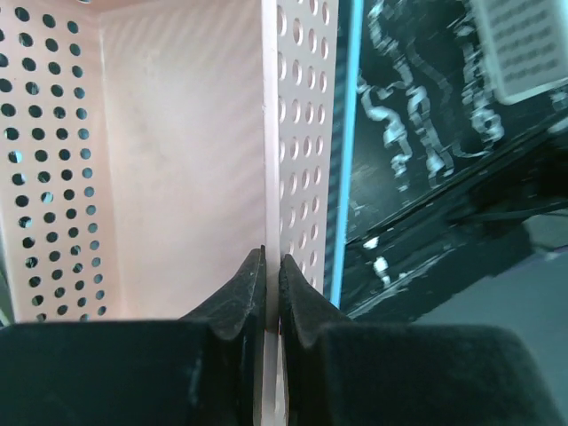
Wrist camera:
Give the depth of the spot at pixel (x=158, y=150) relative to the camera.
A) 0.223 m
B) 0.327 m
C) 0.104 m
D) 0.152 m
A
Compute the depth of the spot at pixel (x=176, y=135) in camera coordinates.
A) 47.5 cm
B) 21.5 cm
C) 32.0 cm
B
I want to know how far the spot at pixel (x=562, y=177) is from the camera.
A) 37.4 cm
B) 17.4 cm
A
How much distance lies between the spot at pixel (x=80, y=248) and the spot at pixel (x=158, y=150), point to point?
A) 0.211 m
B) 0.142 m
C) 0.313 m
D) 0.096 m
D
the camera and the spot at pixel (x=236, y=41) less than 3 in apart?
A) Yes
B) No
B
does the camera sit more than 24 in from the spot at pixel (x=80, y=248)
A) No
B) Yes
A
